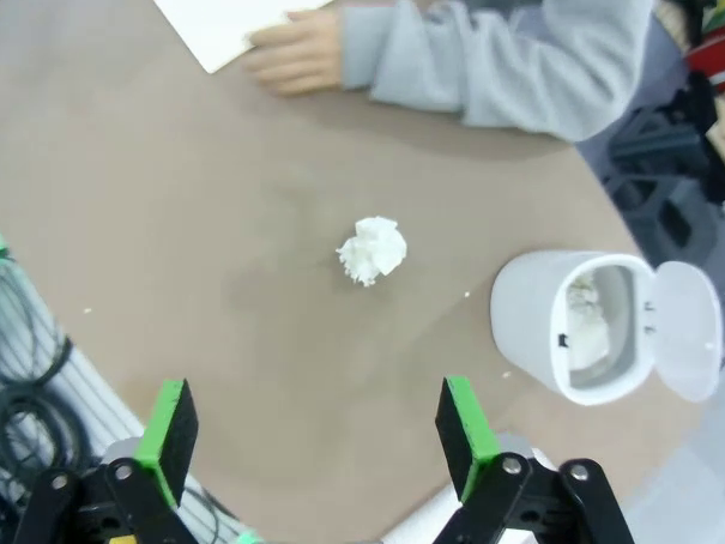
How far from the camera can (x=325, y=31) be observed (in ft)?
1.238

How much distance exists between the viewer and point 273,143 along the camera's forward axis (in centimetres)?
43.3

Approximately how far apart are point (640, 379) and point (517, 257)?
188 millimetres

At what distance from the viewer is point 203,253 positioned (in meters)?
0.432

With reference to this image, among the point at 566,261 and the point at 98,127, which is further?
the point at 98,127

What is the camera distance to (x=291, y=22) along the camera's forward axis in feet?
1.257

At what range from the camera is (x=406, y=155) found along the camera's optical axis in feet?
1.469

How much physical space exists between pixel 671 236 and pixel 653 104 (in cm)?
66.9

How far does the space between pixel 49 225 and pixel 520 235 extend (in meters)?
0.538

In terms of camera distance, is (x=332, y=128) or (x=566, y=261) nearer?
(x=566, y=261)

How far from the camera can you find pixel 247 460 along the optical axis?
17.67 inches

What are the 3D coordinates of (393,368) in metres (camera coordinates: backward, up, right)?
(-0.460, -0.103, 0.034)

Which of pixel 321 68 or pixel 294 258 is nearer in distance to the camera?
pixel 321 68

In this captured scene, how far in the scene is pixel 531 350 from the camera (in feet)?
1.233

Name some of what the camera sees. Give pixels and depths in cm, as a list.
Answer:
- small white bin (535, 318): 36.3 cm

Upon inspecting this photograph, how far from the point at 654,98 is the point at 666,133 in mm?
503

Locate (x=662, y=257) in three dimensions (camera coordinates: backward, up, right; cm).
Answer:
(-104.3, 5.0, 85.7)

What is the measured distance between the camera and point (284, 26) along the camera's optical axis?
37.7 cm
